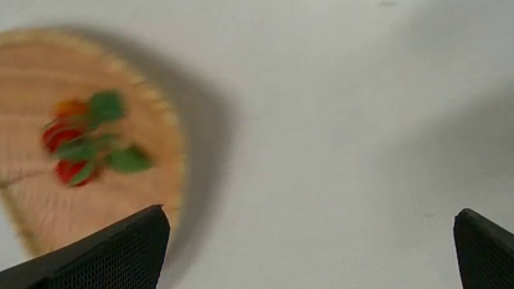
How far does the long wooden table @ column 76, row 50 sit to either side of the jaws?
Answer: I don't see any long wooden table in this image.
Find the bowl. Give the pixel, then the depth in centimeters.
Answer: column 8, row 103, 34.6cm
